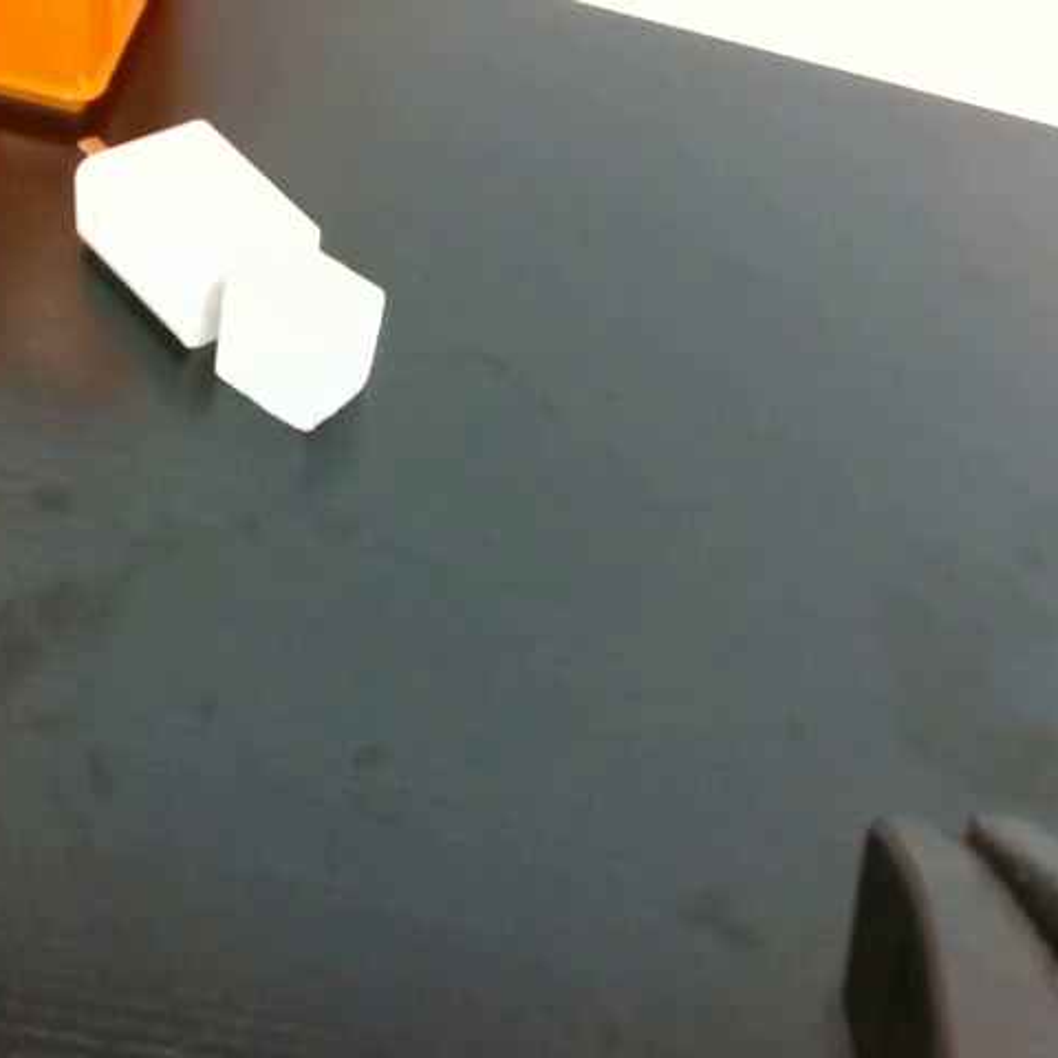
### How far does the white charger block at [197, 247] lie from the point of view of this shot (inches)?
13.6

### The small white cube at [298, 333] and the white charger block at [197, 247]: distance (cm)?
3.9

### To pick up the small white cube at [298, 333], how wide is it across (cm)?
4.5

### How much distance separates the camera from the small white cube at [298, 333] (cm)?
33.2

